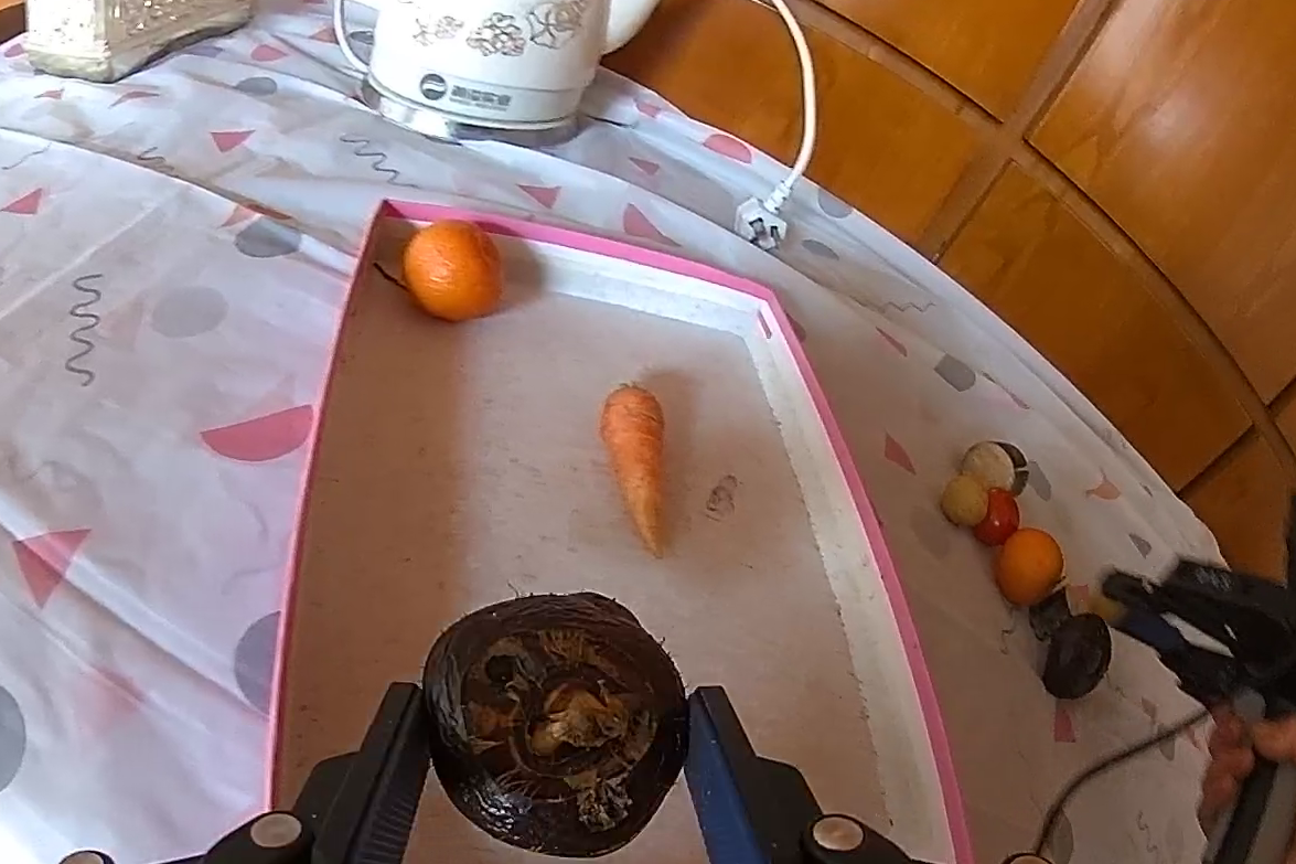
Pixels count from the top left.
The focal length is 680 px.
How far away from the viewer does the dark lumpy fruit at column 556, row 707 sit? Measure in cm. ~10.1 centimeters.
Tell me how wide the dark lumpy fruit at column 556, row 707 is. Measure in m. ~0.042 meters.
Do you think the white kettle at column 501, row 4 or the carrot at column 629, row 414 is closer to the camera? The carrot.
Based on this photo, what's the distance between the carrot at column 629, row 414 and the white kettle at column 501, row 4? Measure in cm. ~26.8 centimeters.
